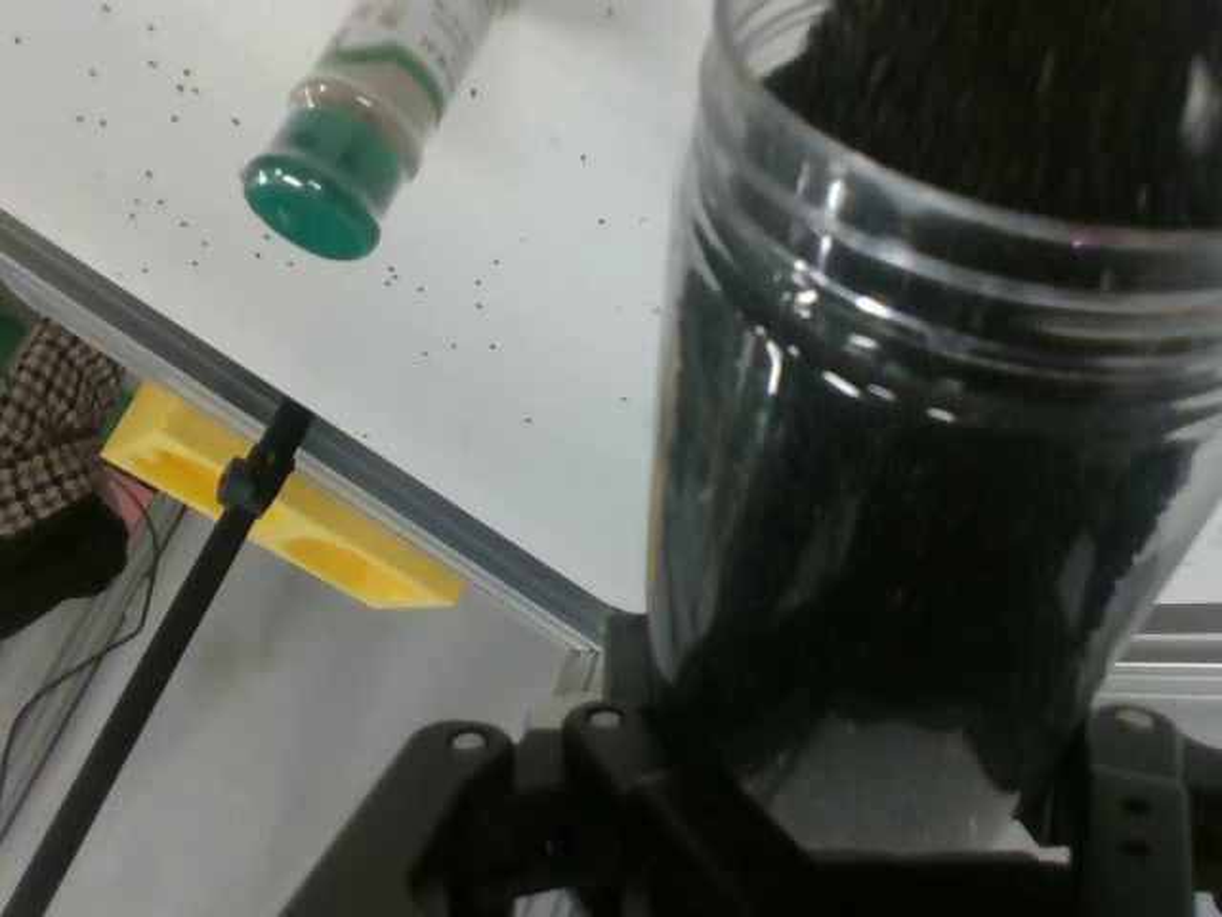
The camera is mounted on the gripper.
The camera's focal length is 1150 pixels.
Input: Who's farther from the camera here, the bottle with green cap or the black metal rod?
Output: The black metal rod
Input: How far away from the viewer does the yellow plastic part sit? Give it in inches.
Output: Roughly 36.3 inches
